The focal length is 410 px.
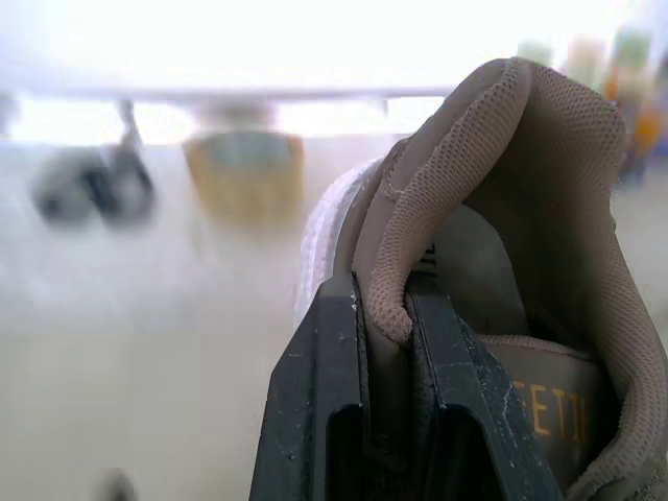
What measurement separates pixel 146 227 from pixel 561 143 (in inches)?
11.90

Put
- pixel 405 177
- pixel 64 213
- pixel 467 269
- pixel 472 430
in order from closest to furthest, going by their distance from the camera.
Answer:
pixel 472 430
pixel 405 177
pixel 467 269
pixel 64 213

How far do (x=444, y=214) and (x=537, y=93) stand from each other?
30mm

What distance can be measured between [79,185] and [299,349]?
343 millimetres

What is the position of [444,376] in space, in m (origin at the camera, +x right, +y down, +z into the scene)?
(0.016, 0.020, 0.063)

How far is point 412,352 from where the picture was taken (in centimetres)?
7.2

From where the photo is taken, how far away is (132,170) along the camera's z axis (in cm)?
35.8

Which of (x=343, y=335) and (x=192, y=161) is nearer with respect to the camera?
(x=343, y=335)

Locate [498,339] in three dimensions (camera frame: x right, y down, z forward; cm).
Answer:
(3.4, 1.9, 8.6)

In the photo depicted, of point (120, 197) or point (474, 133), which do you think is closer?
point (474, 133)

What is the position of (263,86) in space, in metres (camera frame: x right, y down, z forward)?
(-0.121, -0.266, 0.675)

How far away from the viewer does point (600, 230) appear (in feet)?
0.294

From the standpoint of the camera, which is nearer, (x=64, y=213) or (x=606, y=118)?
(x=606, y=118)

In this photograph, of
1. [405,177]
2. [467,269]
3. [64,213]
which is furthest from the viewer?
[64,213]

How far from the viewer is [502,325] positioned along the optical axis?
0.119 meters

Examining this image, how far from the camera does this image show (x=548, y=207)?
95 millimetres

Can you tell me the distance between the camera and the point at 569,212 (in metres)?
0.090

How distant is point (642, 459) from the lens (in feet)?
0.240

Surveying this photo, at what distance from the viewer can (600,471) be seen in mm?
74

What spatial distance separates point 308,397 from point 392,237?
0.034 metres

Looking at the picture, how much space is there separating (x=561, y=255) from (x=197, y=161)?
1.067 ft

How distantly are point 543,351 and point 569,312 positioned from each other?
2.0 cm

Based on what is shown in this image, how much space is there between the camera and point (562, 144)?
0.268 ft
